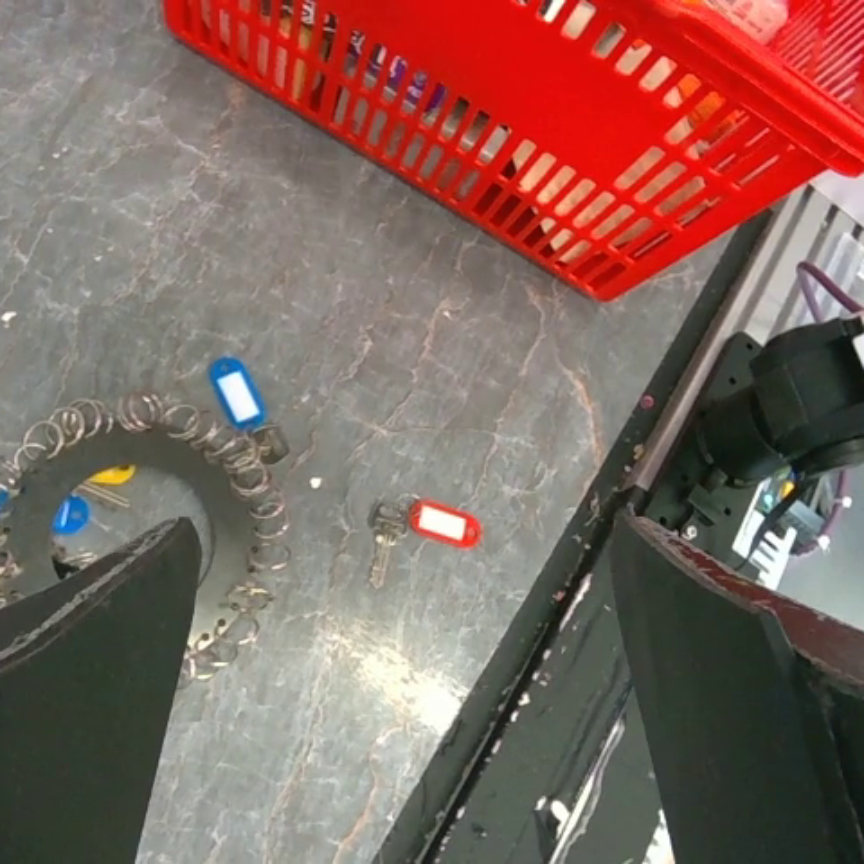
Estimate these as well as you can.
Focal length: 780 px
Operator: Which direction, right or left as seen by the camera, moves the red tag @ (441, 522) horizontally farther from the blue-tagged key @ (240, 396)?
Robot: Right
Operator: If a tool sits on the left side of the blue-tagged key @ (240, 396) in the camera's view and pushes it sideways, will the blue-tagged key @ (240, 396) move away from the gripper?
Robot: No
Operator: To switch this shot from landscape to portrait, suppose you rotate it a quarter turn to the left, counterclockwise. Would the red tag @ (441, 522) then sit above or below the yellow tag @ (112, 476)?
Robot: Above
